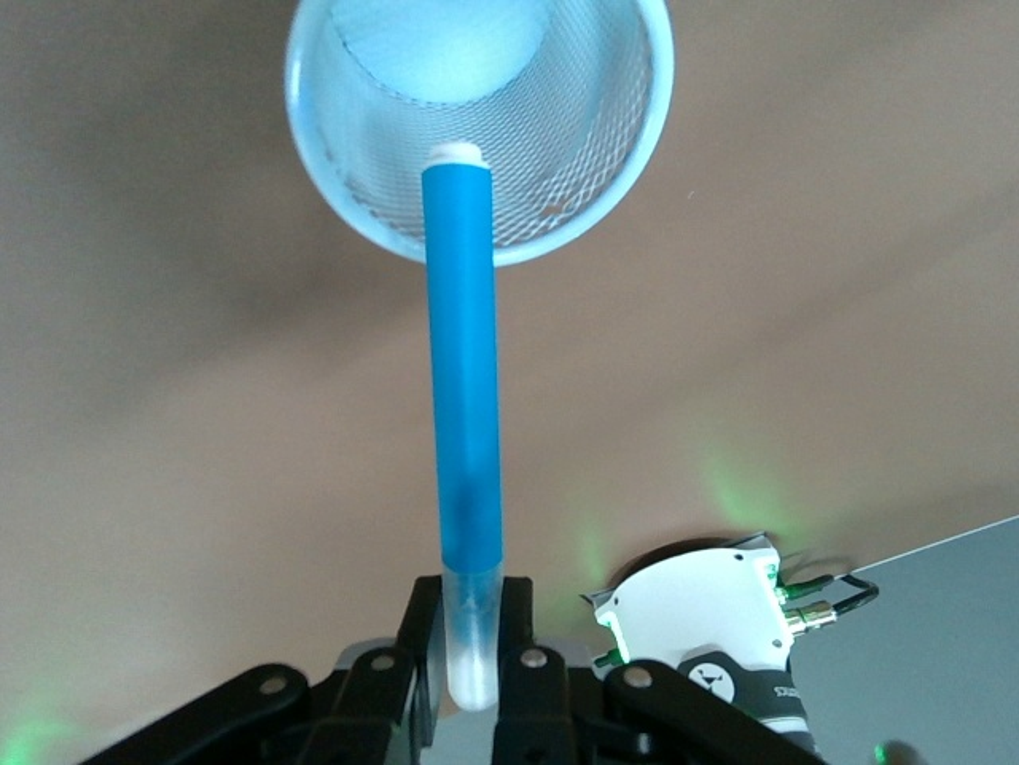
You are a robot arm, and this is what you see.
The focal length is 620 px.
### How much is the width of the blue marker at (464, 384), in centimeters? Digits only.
1.4

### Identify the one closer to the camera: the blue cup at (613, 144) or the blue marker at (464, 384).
blue marker

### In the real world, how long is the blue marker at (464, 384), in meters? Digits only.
0.130

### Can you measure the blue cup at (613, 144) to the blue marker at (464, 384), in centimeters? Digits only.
8.4

